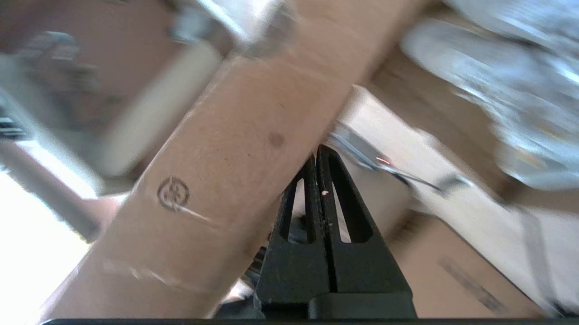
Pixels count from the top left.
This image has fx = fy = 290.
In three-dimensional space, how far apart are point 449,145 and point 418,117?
5.9cm.
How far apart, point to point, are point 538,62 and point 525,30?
2.9cm.
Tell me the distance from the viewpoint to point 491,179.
41.4cm.
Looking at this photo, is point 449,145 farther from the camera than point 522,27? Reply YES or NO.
YES.
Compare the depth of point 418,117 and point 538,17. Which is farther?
Point 418,117.
